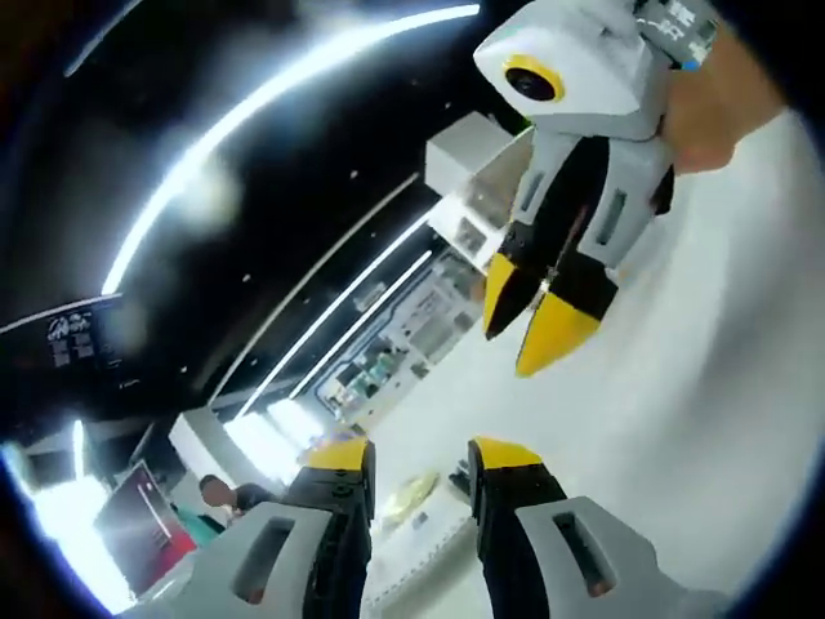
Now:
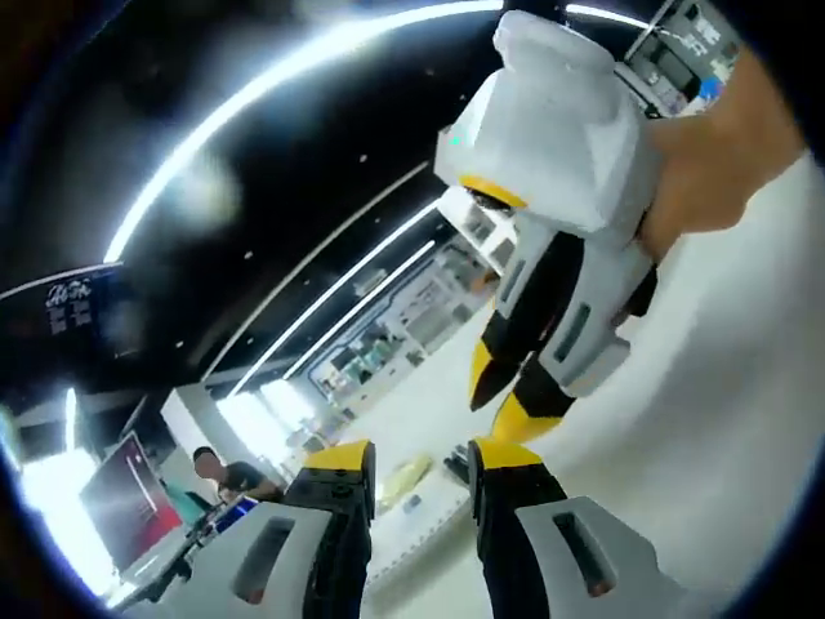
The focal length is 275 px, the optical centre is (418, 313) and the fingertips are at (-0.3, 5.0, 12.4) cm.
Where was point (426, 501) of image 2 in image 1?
[432, 517]
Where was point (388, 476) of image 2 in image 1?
[398, 490]
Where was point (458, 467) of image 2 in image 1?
[461, 481]
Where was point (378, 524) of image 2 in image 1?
[387, 538]
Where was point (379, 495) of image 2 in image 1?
[388, 508]
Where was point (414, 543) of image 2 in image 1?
[422, 559]
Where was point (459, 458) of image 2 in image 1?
[463, 473]
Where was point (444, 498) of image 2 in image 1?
[449, 514]
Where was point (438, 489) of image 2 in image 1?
[444, 505]
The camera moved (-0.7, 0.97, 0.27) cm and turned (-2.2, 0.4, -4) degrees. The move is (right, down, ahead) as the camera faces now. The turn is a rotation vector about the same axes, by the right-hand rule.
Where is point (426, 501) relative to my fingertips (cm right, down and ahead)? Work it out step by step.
Match in image 1: (432, 517)
Lens distortion: too large to triangulate
Depth by eye ≈ 17.2 cm
Right of the camera ≈ 0.6 cm
Down from the camera ≈ 14.1 cm
From the fingertips = (right, down, depth) − fingertips = (0.6, 14.1, 17.2) − (-0.3, 5.0, 12.4) = (0.9, 9.1, 4.8) cm
If I closed now, would that point be between the fingertips? no
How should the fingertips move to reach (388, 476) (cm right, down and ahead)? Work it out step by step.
Match in image 1: (398, 490)
Lens distortion: too large to triangulate
Depth by eye ≈ 28.6 cm
Right of the camera ≈ -3.5 cm
Down from the camera ≈ 19.5 cm
From the fingertips = (right, down, depth) − fingertips = (-3.5, 19.5, 28.6) − (-0.3, 5.0, 12.4) = (-3.2, 14.5, 16.2) cm
If I closed now, would that point be between the fingertips? no
